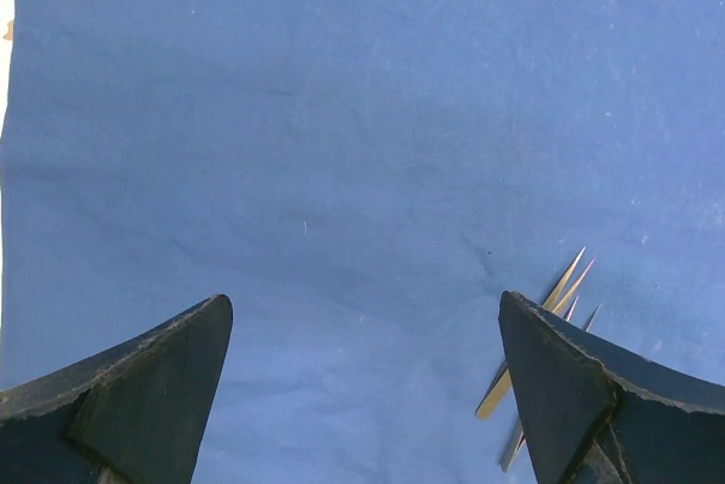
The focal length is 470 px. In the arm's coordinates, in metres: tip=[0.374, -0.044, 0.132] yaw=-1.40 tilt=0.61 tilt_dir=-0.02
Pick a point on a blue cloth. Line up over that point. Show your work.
Blue cloth: at (358, 133)
Spot straight below the gripper: (347, 219)
Error right in the image ≈ 0.007 m
Error up in the image ≈ 0.045 m
Image right, in the arm's axes = (cos(yaw), sin(yaw)) = (cos(-1.40), sin(-1.40)) = (0.170, -0.985)
Image up, in the arm's axes = (-sin(yaw), cos(yaw)) = (0.985, 0.170)
Move = error right × image right + error up × image up = 0.007 × (0.170, -0.985) + 0.045 × (0.985, 0.170) = (0.046, 0.001) m
Goal = tip + move = (0.374, -0.044) + (0.046, 0.001) = (0.420, -0.043) m
Distance to move = √(0.046² + 0.001²) = 0.046 m
Lined up before the move (within 0.02 m)? 0.046 ≥ 0.02, so no
